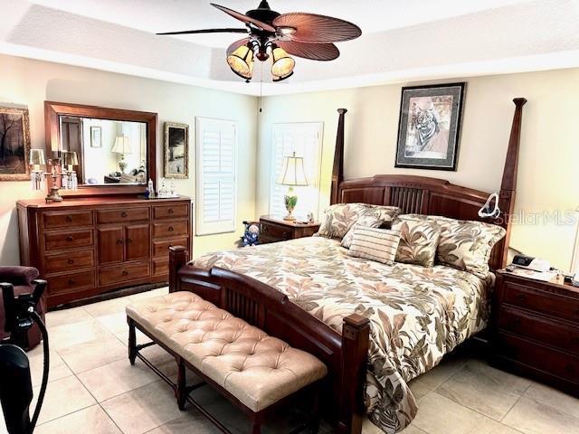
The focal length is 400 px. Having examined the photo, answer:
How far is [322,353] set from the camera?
221cm

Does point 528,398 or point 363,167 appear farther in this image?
point 363,167

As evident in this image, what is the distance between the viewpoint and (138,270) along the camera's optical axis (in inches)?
171

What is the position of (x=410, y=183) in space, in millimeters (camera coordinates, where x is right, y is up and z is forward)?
(1235, 338, 4074)

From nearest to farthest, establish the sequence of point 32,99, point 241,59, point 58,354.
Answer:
point 241,59
point 58,354
point 32,99

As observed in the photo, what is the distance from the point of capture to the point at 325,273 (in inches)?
117

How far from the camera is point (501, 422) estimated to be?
2.48 meters

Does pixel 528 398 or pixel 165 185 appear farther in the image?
pixel 165 185

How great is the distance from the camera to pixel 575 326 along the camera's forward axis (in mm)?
2744

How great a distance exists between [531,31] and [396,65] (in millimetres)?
1107

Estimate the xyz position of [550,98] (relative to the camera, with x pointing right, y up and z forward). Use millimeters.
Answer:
(2145, 978, 3273)

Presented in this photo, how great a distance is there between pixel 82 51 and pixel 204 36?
1141 millimetres

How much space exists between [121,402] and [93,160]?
2.74 meters

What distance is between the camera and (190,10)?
318 cm

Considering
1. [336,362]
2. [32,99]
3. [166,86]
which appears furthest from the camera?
[166,86]

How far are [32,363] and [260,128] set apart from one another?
4008 mm

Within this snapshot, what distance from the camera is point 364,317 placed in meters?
2.03

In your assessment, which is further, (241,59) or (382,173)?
(382,173)

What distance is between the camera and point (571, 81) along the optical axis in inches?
125

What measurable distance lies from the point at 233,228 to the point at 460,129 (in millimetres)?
3295

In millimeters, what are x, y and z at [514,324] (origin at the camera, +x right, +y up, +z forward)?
(1708, -814, 3025)

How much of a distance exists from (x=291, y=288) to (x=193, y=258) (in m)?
2.93

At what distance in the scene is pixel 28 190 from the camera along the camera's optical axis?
396 centimetres
